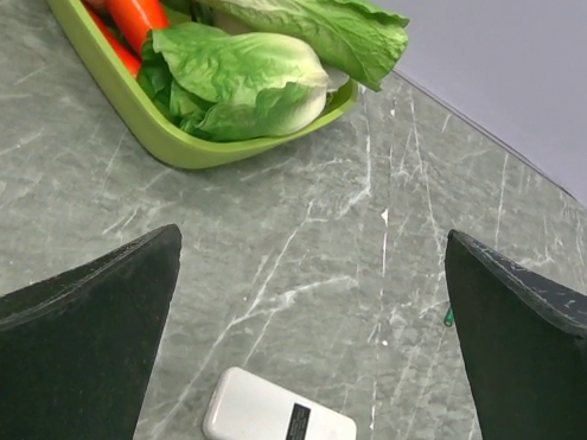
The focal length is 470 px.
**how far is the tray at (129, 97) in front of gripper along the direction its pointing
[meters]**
0.216 m.

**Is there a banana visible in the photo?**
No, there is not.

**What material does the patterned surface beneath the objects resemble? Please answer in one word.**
Marble

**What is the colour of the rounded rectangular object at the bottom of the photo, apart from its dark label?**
White

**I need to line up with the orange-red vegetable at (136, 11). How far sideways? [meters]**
Left by 0.170 m.

